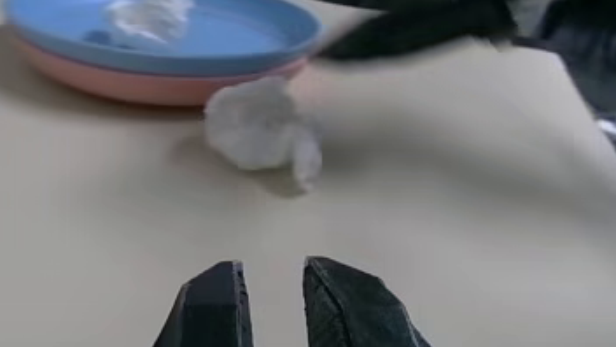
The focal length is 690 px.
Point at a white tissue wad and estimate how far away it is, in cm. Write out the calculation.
Pixel: (258, 128)
Edges: (207, 106), (319, 142)
Apparent size = sqrt((319 - 207)**2 + (142 - 106)**2) = 118 px
Real size ~ 5.5 cm
Distance from the camera = focal length * real size / apparent size = 690 * 5.5 / 118 = 32.2 cm
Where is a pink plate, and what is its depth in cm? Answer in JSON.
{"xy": [137, 90], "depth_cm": 36.8}
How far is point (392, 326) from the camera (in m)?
0.076
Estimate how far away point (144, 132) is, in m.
0.348
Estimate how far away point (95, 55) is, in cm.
36.3
